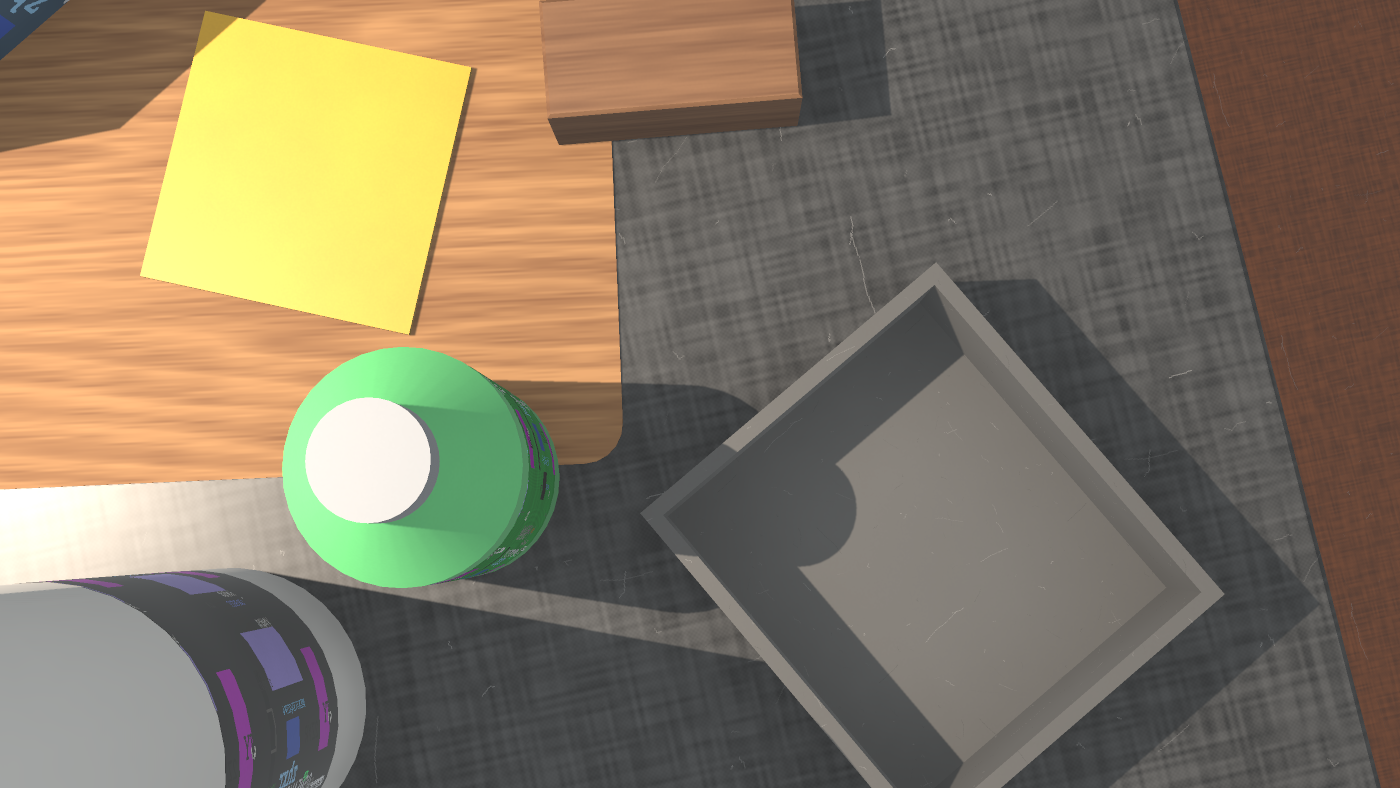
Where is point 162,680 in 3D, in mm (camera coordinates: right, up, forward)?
(-116, -62, 374)

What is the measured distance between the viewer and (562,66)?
526 mm

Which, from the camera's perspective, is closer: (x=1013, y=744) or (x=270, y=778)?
(x=270, y=778)

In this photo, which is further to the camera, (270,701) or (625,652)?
(625,652)

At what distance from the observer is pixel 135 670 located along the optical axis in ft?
1.189

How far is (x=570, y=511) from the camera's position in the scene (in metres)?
0.555

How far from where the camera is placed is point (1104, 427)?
0.554 metres

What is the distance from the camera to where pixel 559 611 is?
1.812 feet

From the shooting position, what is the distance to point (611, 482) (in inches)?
21.86

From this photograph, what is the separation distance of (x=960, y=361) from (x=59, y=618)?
0.298 metres

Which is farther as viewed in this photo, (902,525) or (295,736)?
(902,525)

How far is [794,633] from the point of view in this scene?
54.8 cm

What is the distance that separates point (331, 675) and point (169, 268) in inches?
5.79

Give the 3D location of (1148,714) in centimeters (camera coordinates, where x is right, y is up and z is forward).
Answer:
(14.2, -10.1, 54.7)

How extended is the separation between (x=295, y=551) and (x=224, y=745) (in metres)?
0.162

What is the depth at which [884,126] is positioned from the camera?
56.3 centimetres

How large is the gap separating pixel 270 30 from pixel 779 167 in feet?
0.565
